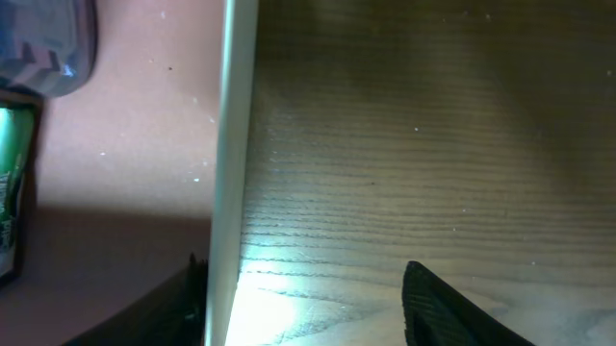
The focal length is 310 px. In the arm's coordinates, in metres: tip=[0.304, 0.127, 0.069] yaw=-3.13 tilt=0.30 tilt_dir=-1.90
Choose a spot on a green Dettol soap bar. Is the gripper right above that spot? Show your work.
Green Dettol soap bar: pixel (15, 115)
Where the gripper would land: (290, 212)
Error right in the picture ≈ -0.130 m
Error up in the picture ≈ 0.053 m
Picture right, in the arm's axes = (cos(yaw), sin(yaw)) = (cos(-3.13), sin(-3.13)) = (-1.000, -0.012)
Picture up, in the arm's axes = (-sin(yaw), cos(yaw)) = (0.012, -1.000)
Move = error right × picture right + error up × picture up = -0.130 × (-1.000, -0.012) + 0.053 × (0.012, -1.000) = (0.131, -0.051) m
New position = tip + move = (0.304, 0.127) + (0.131, -0.051) = (0.435, 0.076) m
Distance to move = √(0.131² + (-0.051)²) = 0.141 m
Lined up (within 0.02 m)? 0.141 ≥ 0.02, so no
